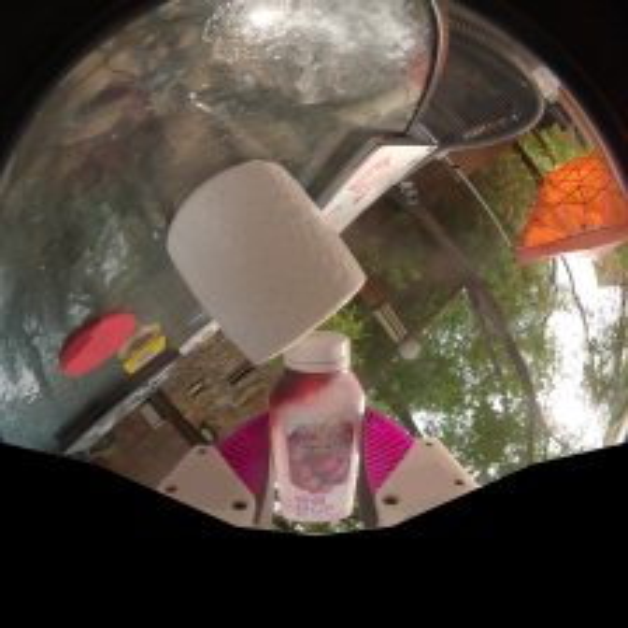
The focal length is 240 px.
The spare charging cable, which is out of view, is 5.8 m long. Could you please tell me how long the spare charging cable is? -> 5.8 m
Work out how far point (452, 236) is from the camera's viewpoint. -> Approx. 277.4 cm.
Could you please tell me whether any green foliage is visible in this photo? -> Yes, green foliage is visible.
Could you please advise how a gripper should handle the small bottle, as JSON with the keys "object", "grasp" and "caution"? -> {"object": "small bottle", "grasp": "hold the sides of the body evenly", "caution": "use gentle pressure and keep it upright in case the cap is loose"}
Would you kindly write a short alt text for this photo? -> Fisheye view from a gripper, with a small bottle between its fingers and a white rounded object close by.
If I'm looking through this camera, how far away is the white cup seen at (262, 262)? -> Approx. 11.0 cm.
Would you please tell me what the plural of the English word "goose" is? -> The plural of "goose" is "geese".
